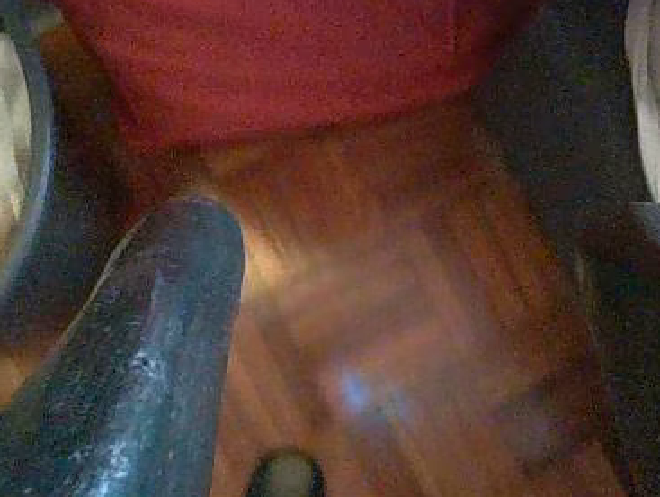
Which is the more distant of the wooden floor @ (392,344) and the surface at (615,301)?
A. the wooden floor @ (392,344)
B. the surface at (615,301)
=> A
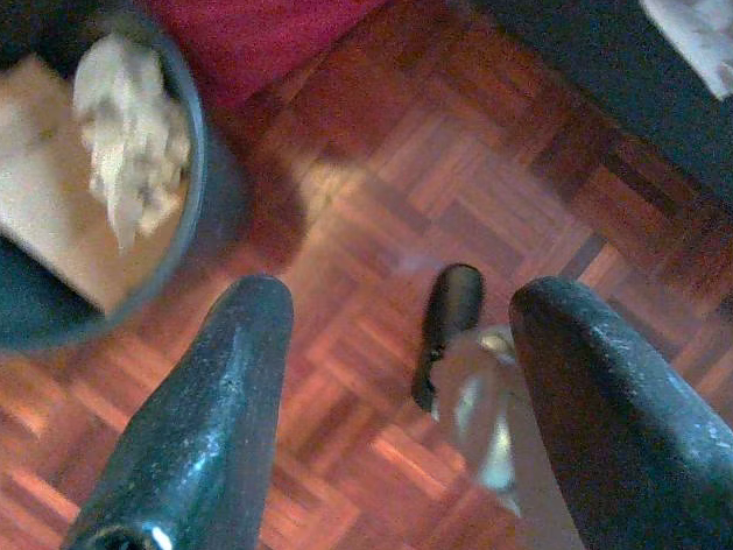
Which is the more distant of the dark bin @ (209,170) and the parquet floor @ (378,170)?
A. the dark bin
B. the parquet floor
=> B
